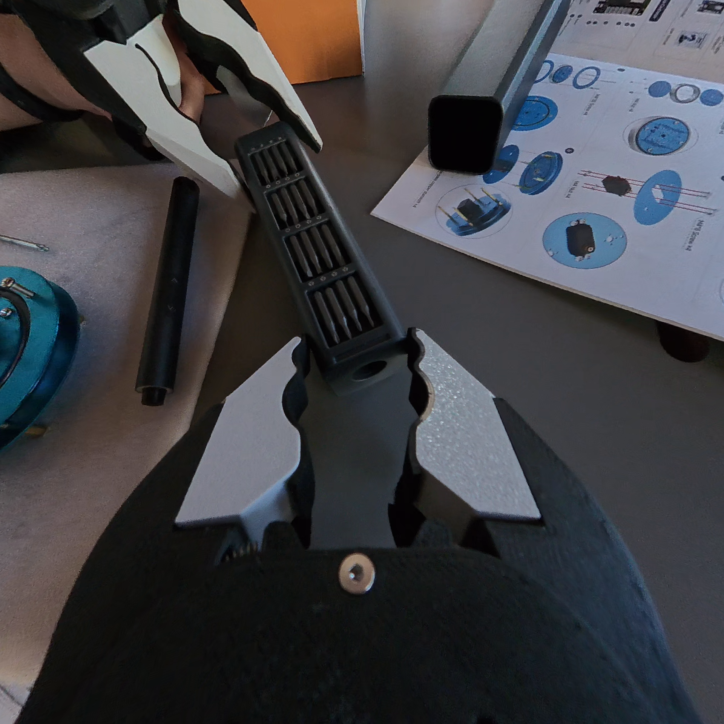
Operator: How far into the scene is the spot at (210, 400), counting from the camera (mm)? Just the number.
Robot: 164
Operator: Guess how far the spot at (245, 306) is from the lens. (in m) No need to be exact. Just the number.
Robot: 0.19
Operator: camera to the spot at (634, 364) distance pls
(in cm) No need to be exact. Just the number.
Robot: 15
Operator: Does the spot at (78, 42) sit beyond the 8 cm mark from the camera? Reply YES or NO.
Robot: YES.
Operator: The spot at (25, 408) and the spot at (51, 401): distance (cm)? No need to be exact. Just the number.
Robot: 1
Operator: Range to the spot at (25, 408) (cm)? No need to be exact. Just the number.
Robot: 15
